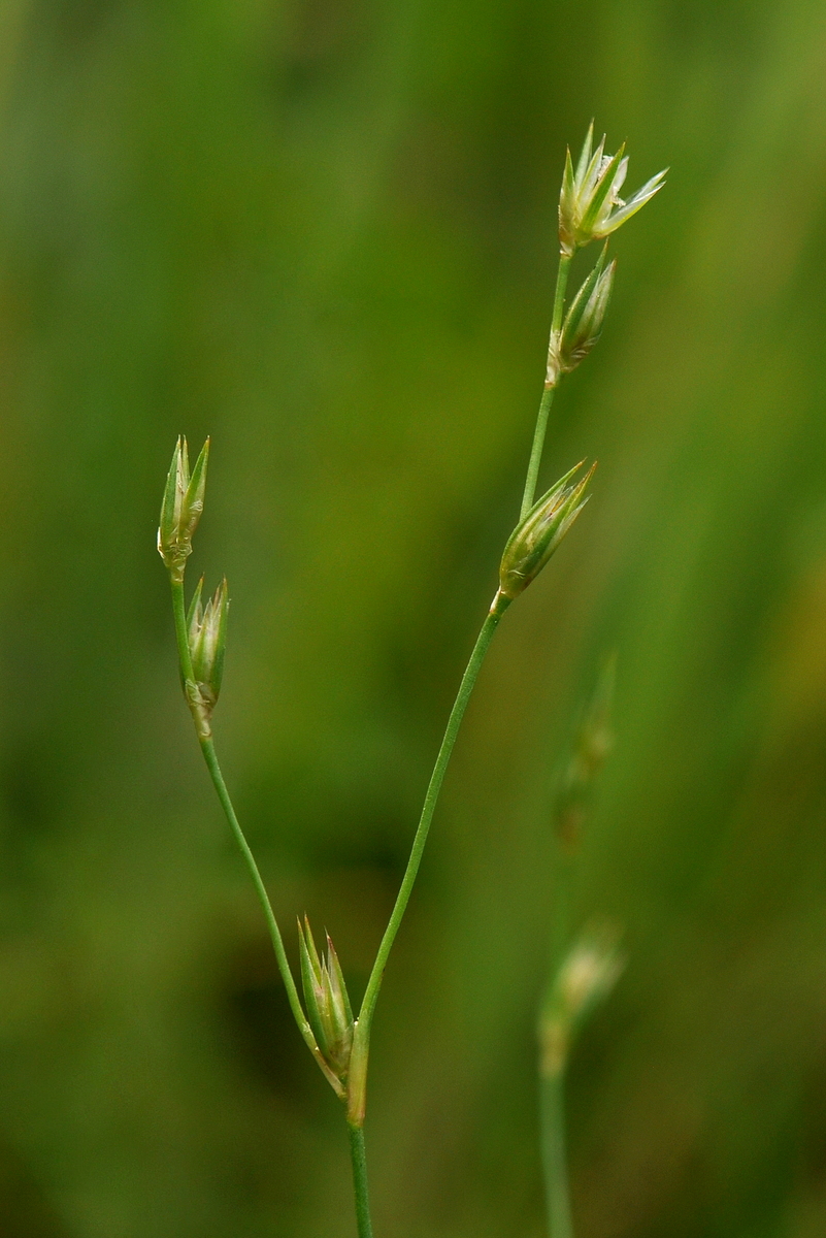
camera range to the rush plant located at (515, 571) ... 6.7 cm
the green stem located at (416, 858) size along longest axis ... 1.9 cm
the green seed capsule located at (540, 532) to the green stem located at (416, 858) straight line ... 1.3 cm
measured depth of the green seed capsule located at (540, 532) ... 6.7 cm
